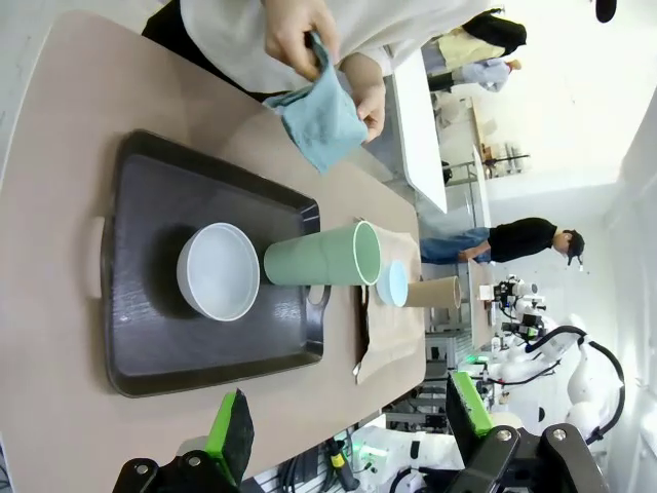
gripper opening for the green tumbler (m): 0.08
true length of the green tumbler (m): 0.18
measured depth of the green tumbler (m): 0.50
